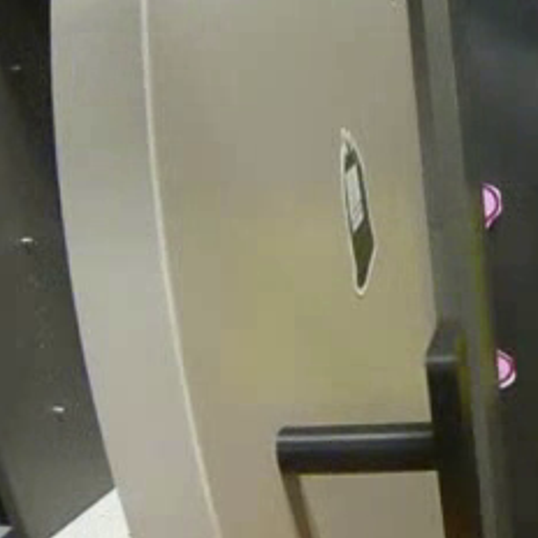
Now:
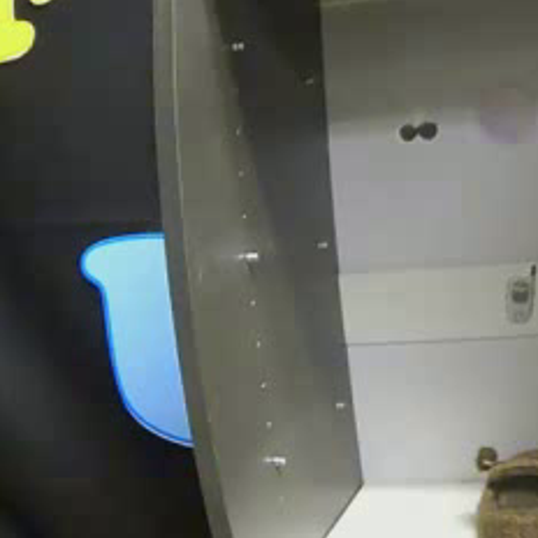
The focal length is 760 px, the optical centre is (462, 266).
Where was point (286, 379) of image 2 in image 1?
[65, 339]
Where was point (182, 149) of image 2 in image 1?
out of view
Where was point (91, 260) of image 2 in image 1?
out of view
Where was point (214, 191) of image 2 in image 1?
out of view
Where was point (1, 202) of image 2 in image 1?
out of view
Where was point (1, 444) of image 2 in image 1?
out of view
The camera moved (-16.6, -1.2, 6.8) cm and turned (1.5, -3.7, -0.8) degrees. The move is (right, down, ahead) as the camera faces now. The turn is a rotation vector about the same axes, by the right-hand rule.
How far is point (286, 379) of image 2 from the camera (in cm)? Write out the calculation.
Match in image 1: (65, 339)
Lens distortion: too large to triangulate
Depth by eye ~ 52.6 cm
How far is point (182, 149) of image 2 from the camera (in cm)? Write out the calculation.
Match in image 1: out of view, so can't triangulate
Depth by eye ~ 39.7 cm
